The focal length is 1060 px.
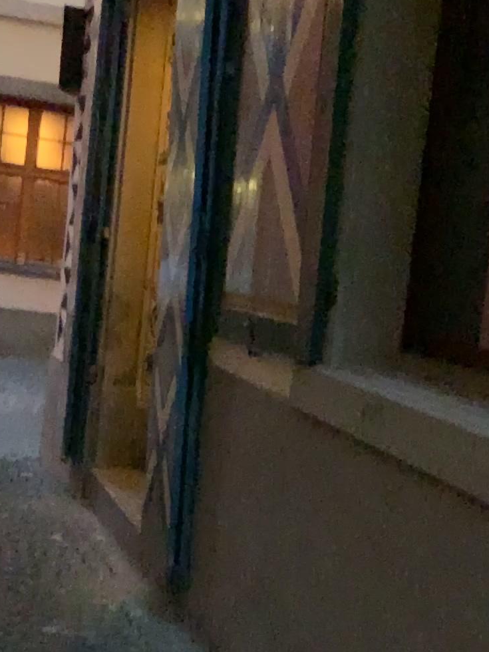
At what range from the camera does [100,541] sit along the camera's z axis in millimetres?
4922

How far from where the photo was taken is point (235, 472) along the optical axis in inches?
136

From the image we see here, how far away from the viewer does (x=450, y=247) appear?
297 centimetres

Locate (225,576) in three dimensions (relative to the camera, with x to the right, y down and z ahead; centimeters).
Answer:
(-6, 83, 348)

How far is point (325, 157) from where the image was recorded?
2937 millimetres

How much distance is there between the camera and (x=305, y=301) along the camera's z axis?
116 inches

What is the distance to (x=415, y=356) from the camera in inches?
113

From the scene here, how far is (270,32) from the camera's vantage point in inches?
131

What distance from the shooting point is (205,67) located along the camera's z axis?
3.79m

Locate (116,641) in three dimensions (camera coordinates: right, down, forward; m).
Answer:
(-0.44, 1.09, 3.63)

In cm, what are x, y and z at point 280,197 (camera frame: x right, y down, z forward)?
(11, -38, 319)

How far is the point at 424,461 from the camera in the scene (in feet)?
7.62
